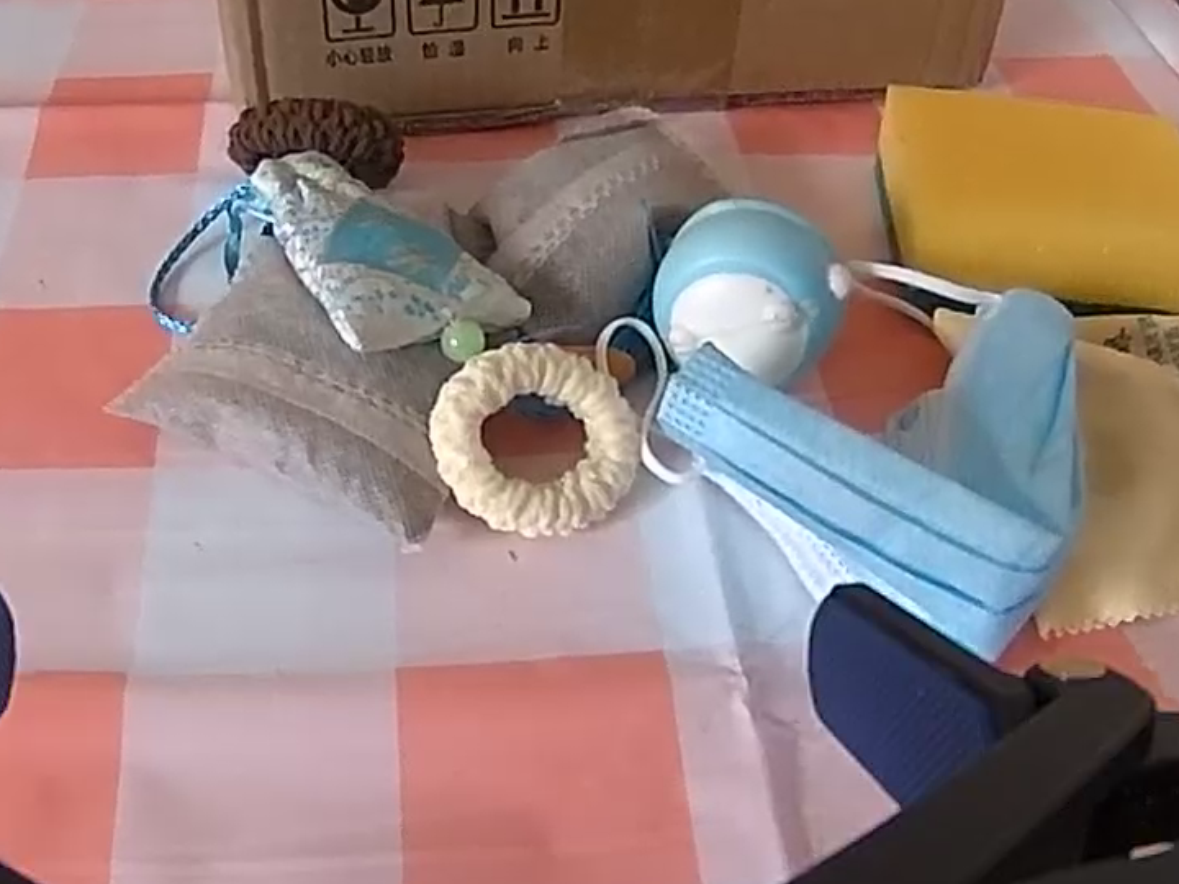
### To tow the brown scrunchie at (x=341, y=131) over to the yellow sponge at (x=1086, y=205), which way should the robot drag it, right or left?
right

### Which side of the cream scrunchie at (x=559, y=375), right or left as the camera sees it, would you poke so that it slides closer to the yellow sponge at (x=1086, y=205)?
left

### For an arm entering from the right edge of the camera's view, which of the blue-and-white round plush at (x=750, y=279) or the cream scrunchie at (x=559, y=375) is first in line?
the blue-and-white round plush

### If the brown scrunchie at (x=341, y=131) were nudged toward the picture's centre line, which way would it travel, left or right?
right

